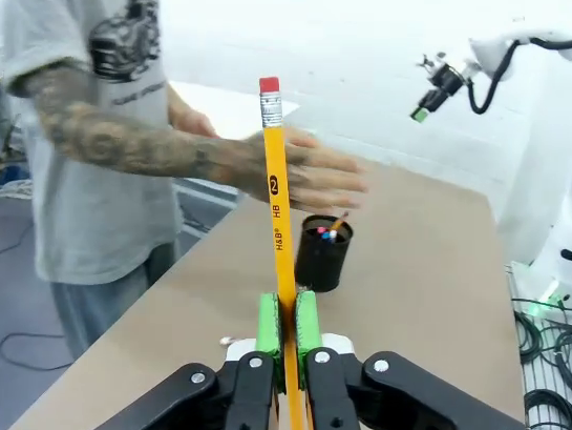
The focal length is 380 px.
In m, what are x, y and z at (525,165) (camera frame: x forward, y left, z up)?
(1.767, -1.297, 0.262)

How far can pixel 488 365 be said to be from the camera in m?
0.492

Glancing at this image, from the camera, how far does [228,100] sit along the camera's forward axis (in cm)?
146.5

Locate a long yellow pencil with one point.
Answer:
(275, 216)

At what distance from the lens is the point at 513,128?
5.635 ft

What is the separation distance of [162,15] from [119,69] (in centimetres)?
193.7

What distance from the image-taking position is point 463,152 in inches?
74.10

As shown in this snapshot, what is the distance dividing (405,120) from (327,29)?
25.01 inches

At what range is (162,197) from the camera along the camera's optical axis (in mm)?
742

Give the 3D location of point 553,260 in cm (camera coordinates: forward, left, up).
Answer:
(78.2, -67.0, -11.4)

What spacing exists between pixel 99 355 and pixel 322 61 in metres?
1.875

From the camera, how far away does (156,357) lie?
1.454ft

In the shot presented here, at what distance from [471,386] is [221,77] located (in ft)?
7.003

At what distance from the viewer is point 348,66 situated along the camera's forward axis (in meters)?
1.908

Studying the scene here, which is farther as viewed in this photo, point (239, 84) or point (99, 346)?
point (239, 84)

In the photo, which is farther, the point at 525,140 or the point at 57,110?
the point at 525,140

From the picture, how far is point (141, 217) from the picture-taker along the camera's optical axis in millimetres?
701

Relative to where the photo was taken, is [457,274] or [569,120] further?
[569,120]
